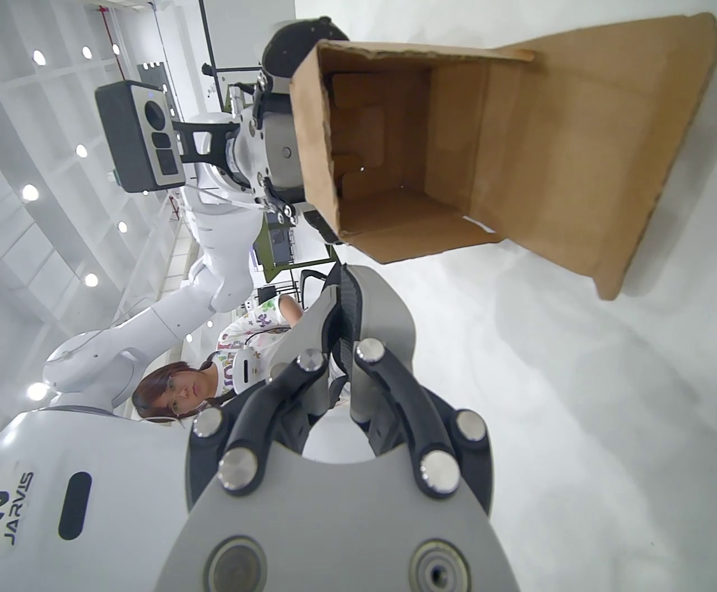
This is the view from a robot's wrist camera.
Query: Which of the spot at pixel (413, 297) and the spot at pixel (222, 222) is at the greater distance from the camera? Tell me briefly.
Result: I'd go with the spot at pixel (222, 222).
Query: So how far away from us is the spot at pixel (529, 176) in this picture? Tell me briefly.
Result: Roughly 10.8 cm.
Query: Depth of the spot at pixel (73, 227) from the viewer? Tell me briefly.
Result: About 368.5 cm from the camera.
Query: Between the spot at pixel (480, 444) and the spot at pixel (153, 505), which is nearer the lens? Tell me briefly.
Result: Pretty sure it's the spot at pixel (480, 444).
Query: Find the distance between the spot at pixel (473, 115) and the camera. Tell me briefly.
Result: About 12.9 cm.
Query: Checking: how far is the spot at pixel (529, 176) from the spot at pixel (480, 444)? Tell me briefly.
Result: About 10.4 cm apart.
